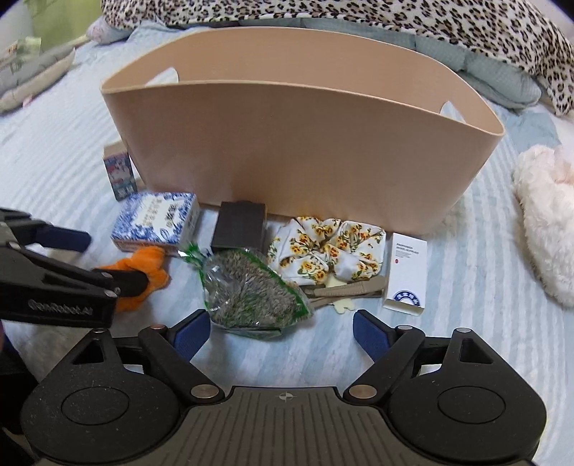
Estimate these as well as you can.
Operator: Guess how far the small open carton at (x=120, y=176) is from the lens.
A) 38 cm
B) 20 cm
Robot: B
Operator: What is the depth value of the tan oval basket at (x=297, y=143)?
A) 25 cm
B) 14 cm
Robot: B
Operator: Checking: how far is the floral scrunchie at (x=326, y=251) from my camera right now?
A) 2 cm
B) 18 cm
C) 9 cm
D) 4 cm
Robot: B
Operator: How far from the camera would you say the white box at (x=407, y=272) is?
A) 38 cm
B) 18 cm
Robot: B
